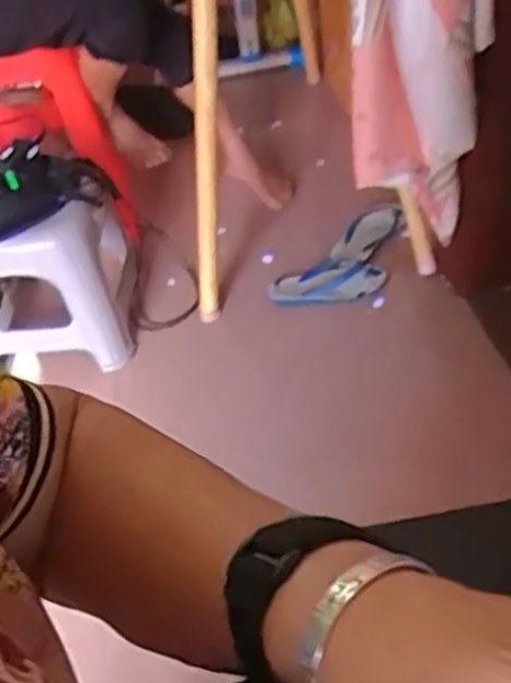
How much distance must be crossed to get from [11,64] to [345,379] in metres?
0.86

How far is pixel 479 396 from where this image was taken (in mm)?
1481

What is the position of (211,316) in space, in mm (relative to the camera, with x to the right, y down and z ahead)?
(-88, -49, 1578)

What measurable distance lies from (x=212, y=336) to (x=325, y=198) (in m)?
0.53

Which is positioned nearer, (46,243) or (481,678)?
(481,678)

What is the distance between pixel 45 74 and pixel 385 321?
79.4 centimetres

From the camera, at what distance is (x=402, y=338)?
1.55 meters

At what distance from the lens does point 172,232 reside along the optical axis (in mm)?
1965

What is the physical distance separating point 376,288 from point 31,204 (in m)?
0.68

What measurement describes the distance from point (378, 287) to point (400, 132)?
41.4 centimetres

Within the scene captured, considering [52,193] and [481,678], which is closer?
[481,678]

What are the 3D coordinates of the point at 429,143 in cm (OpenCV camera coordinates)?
(28.3, -32.3, 128.8)

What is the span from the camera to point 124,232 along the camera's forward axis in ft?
5.36

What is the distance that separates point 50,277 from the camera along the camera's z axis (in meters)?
1.35

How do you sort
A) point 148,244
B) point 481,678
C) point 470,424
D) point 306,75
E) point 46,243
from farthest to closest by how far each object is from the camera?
point 306,75, point 148,244, point 470,424, point 46,243, point 481,678

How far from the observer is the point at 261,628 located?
0.25 metres

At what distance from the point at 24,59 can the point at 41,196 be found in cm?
27.7

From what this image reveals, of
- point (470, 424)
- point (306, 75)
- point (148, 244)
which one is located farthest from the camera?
point (306, 75)

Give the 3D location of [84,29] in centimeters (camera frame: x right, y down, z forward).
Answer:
(-30.3, -55.5, 141.0)

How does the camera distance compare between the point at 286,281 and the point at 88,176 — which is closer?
the point at 88,176

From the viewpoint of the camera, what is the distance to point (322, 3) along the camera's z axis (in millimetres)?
2036

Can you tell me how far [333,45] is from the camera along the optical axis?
6.871 feet

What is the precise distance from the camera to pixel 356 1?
116.8cm
